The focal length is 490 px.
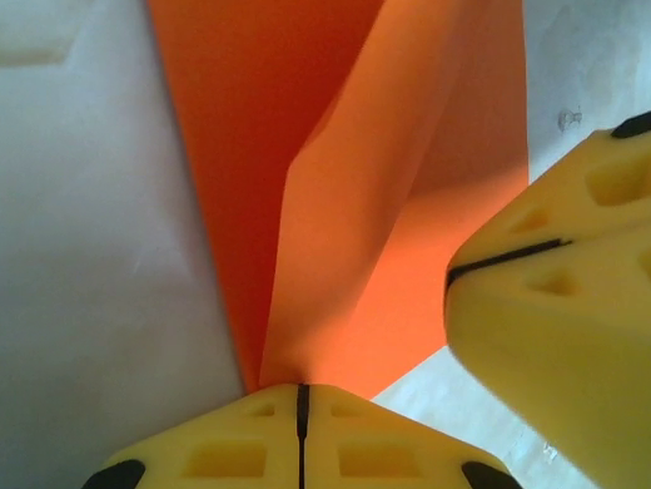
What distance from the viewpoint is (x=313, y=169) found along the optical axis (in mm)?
87

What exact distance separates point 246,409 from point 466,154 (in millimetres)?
76

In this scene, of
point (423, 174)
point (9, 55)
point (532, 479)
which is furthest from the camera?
point (532, 479)

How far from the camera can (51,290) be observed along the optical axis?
64 millimetres

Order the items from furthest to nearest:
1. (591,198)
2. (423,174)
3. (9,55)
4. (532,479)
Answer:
(532,479) → (423,174) → (591,198) → (9,55)

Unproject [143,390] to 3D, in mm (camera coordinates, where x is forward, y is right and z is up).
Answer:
(75, -28, -23)

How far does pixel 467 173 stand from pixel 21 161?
3.70 inches

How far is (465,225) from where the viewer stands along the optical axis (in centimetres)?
12.2

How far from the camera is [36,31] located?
5.7cm

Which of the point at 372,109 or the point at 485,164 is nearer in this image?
the point at 372,109

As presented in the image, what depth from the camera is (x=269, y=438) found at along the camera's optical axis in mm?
71

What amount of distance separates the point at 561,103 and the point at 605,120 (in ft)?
0.105

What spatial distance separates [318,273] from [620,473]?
0.171 feet

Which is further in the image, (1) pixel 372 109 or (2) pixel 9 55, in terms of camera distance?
(1) pixel 372 109

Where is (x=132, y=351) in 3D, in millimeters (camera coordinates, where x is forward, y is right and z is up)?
(73, -29, -16)

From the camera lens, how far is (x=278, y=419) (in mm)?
76

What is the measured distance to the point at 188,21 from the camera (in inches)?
2.70

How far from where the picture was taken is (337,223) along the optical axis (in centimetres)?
9.1

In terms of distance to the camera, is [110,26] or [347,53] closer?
[110,26]

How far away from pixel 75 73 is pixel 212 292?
1.50 inches

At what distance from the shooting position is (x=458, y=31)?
105mm

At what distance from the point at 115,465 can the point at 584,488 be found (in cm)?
21.1

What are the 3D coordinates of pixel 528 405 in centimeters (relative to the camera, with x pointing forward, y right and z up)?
(7.0, 2.8, -2.2)
